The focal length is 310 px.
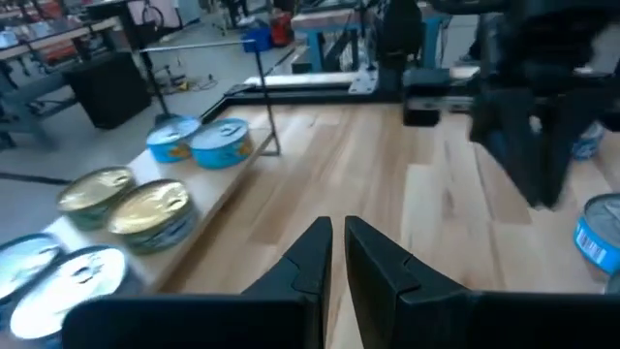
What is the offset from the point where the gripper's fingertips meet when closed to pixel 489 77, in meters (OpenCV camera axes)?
(0.115, -0.090, 0.110)

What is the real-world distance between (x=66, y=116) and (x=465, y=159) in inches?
179.23

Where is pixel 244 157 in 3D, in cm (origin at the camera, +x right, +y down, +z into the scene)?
(-9.2, -2.7, 43.1)

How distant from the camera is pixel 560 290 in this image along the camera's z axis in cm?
26.3

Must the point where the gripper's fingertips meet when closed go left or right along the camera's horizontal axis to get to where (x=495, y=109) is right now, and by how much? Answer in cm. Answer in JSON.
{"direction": "right", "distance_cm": 11.5}

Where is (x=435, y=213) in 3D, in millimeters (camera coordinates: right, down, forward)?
(141, 41, 358)

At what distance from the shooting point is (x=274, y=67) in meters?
3.438

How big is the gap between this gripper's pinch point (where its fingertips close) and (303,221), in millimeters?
275

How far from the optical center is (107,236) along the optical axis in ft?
1.130

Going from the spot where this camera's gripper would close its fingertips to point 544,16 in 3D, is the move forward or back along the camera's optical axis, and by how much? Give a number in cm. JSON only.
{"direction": "forward", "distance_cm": 8.1}

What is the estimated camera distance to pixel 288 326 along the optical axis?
0.036 m

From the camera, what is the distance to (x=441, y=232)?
335mm

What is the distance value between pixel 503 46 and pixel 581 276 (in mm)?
211

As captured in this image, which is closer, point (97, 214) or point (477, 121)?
point (477, 121)

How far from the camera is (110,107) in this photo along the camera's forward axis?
10.381ft

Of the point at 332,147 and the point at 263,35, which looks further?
the point at 263,35

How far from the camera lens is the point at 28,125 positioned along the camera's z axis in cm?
307.5

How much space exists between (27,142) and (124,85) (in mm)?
1154

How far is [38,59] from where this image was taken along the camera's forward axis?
306.5 centimetres

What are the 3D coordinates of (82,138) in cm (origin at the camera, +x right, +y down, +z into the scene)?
(-230.0, -39.6, 312.4)

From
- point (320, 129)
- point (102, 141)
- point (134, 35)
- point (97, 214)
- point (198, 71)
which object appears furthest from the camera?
point (198, 71)

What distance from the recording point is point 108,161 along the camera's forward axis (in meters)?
2.612

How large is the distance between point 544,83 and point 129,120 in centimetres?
376.9

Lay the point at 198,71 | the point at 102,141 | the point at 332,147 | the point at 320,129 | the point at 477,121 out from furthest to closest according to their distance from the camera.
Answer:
the point at 198,71 > the point at 102,141 > the point at 320,129 > the point at 332,147 > the point at 477,121

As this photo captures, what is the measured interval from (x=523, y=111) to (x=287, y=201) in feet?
0.932

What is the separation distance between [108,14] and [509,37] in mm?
4393

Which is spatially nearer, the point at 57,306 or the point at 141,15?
the point at 57,306
